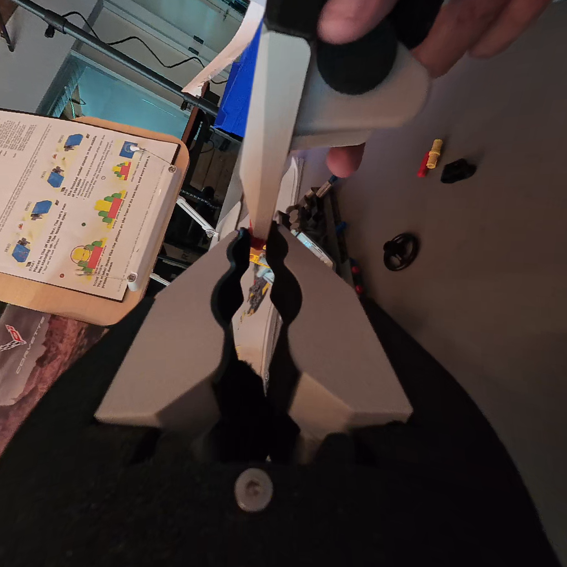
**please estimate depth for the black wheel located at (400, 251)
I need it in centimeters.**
19.0

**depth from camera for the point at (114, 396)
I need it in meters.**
0.066

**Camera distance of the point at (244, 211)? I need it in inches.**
21.8

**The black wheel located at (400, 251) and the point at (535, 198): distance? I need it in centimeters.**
6.6

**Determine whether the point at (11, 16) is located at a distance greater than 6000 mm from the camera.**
No.

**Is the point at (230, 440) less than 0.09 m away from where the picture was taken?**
No.

